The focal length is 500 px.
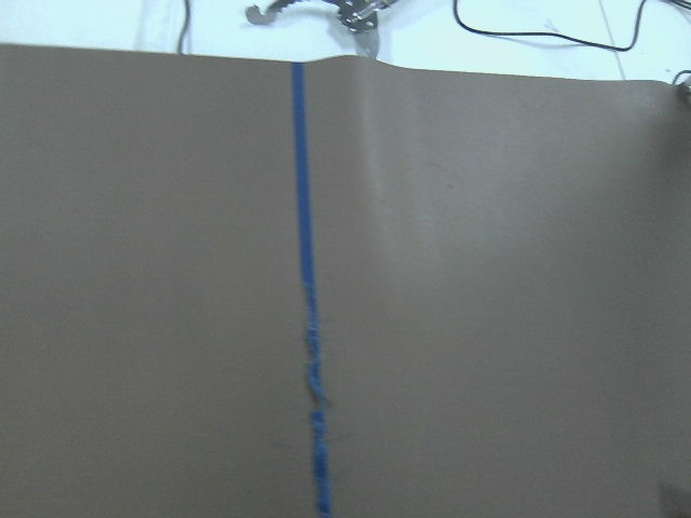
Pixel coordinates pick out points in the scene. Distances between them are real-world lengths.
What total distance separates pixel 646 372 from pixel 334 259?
0.249 m

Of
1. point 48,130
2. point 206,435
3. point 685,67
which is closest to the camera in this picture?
point 206,435

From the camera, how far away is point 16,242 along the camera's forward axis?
1.151 ft

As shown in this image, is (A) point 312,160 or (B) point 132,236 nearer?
(B) point 132,236

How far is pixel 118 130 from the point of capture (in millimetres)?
390

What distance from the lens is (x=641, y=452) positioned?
354 mm

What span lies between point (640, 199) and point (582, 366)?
0.536 feet

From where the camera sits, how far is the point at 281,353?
1.140ft

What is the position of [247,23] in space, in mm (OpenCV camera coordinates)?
(-110, -268, 563)

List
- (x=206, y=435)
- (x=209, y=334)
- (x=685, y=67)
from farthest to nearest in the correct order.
(x=685, y=67) → (x=209, y=334) → (x=206, y=435)

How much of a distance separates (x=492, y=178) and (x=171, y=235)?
260mm

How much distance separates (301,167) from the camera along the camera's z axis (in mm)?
399

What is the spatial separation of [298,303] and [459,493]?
167mm

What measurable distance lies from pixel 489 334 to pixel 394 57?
1.184 ft

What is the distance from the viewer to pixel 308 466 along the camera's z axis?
32.5 centimetres

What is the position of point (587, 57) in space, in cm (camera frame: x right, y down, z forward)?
(30.0, -25.4, 62.2)

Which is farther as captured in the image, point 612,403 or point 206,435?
point 612,403

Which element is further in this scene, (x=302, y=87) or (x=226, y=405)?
(x=302, y=87)

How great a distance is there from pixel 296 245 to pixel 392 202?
85 mm

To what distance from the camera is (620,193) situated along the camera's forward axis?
429 mm

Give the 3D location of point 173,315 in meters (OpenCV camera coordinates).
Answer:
(-0.119, 0.037, 0.347)

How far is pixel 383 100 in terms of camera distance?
0.431m

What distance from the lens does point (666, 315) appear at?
1.294ft
